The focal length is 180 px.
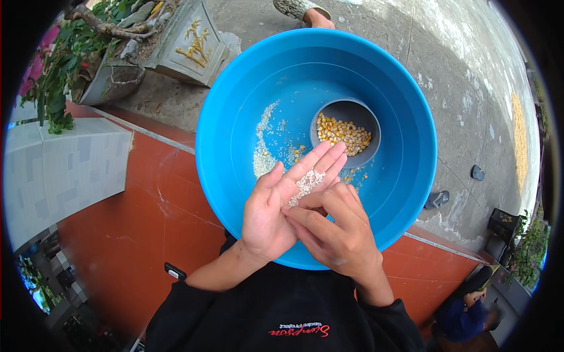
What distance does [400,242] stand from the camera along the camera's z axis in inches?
22.58

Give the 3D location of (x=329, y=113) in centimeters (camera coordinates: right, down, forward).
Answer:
(9.5, -12.8, 32.0)

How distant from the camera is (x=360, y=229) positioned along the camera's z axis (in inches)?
6.85

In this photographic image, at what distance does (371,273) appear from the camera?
211mm

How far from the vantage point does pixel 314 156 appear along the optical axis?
0.784 feet

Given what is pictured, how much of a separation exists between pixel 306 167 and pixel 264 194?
0.225 feet

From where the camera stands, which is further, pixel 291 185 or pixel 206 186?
pixel 206 186

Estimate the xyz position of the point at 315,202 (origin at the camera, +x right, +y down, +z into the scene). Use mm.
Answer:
(41, 26, 206)

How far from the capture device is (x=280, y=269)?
320 millimetres

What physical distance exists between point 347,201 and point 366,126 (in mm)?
189

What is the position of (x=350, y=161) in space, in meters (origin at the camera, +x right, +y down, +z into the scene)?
(0.142, -0.037, 0.343)

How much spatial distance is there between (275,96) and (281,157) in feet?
0.428

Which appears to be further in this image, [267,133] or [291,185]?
[267,133]

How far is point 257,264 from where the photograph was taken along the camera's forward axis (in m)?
0.250

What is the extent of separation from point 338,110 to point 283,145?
137 millimetres

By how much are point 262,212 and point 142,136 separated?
613mm

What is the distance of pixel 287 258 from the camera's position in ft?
0.957

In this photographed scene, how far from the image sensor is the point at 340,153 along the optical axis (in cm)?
24.1

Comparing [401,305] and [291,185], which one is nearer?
[291,185]

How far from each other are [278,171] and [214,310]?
0.231 metres

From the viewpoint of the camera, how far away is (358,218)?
0.589 ft
